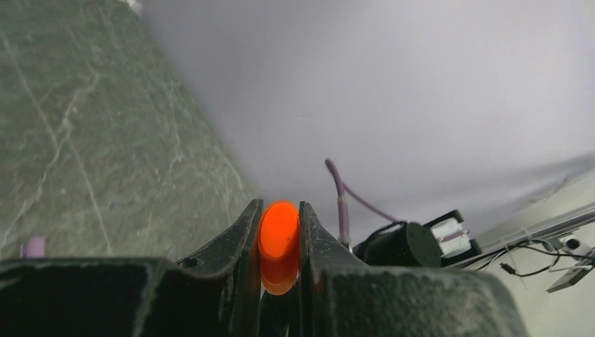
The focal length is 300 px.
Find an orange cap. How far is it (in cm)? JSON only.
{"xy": [279, 220], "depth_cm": 11.2}
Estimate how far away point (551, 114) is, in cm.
74.5
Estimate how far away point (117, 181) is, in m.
0.444
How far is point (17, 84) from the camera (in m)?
0.386
